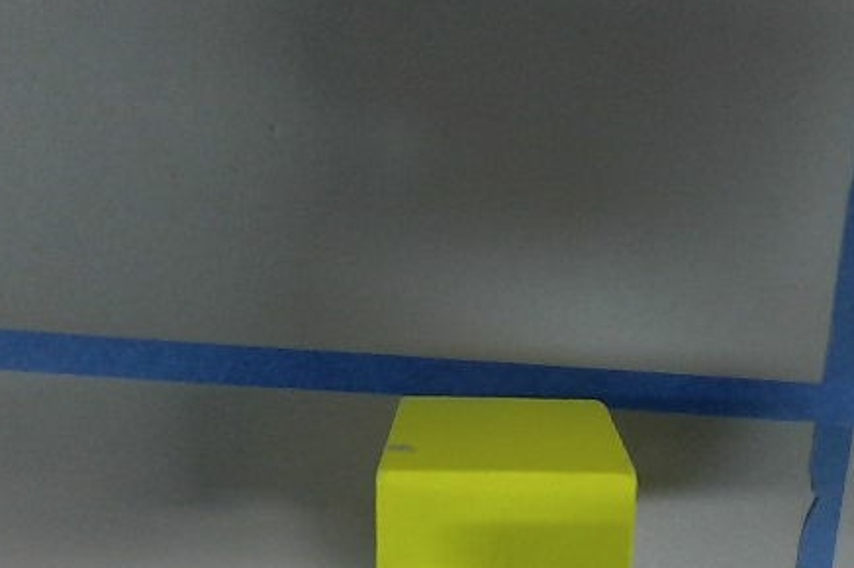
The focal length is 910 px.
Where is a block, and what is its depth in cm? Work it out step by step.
Location: (506, 496)
Edges: (377, 553), (631, 553)
Apparent span = 631 − 377 = 254 px
Real span ≈ 4.5 cm
Distance = focal length × real span ÷ apparent span = 910 × 4.5 ÷ 254 = 16.1 cm
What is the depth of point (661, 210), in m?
0.206
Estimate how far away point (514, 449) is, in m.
0.172
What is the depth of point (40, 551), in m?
0.215
